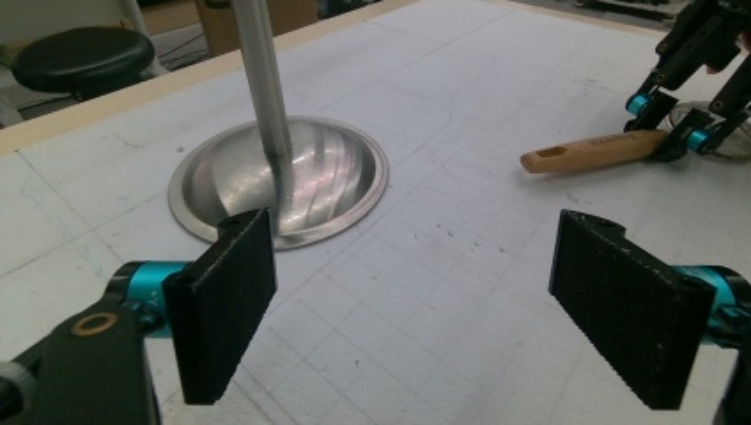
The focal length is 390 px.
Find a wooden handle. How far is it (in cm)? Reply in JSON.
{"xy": [613, 149], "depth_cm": 26.8}
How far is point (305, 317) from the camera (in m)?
0.19
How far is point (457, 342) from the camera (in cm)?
17.9
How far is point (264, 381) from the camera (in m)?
0.17
